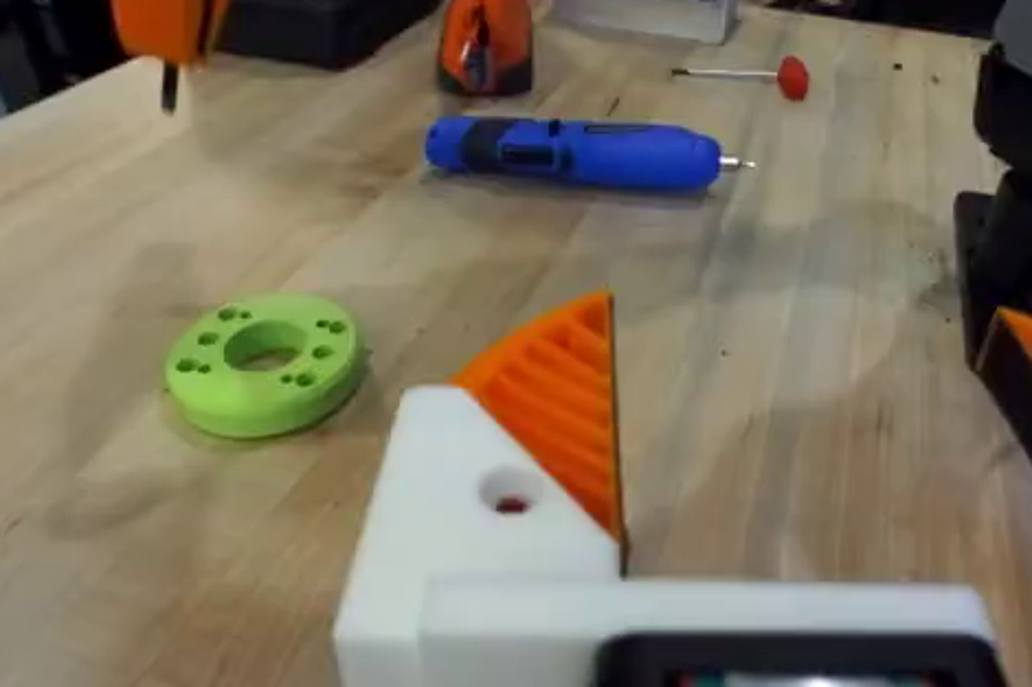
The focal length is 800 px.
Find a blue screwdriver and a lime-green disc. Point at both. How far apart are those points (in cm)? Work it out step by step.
Blue screwdriver: pixel (582, 152), depth ≈ 54.1 cm
Lime-green disc: pixel (264, 365), depth ≈ 40.3 cm
Difference across the image ≈ 20.4 cm
Depth difference = 54.1 − 40.3 = 13.8 cm
Straight-line distance = √(difference across the image² + depth difference²) = √(20.4² + 13.8²) = 24.6 cm
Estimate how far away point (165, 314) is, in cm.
43.2
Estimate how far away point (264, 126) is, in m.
0.61
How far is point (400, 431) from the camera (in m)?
0.14
